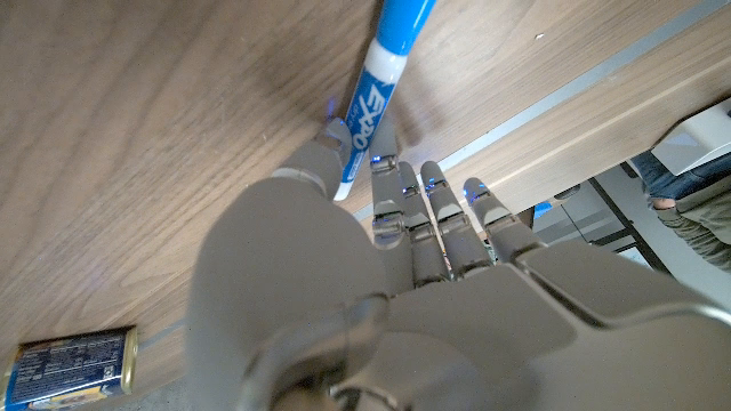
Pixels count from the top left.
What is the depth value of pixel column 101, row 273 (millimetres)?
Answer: 195 mm
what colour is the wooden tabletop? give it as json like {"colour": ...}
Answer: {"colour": "light brown"}
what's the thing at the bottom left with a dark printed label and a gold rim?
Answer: a small can
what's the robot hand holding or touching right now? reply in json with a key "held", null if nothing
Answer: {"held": "expo marker"}
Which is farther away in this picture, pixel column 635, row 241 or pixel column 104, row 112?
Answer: Pixel column 635, row 241
